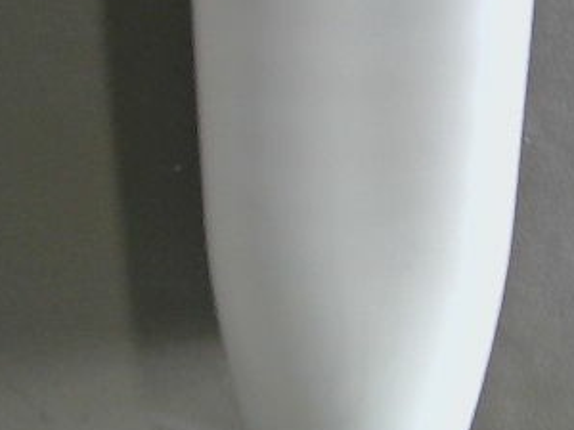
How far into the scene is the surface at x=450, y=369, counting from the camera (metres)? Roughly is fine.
0.10 metres
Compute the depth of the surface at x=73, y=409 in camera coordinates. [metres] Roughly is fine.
0.18 metres
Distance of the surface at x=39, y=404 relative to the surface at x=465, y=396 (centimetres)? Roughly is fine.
10 centimetres
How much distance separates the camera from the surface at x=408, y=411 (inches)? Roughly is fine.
4 inches
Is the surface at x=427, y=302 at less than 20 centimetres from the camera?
yes
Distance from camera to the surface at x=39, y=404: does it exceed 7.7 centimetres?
yes
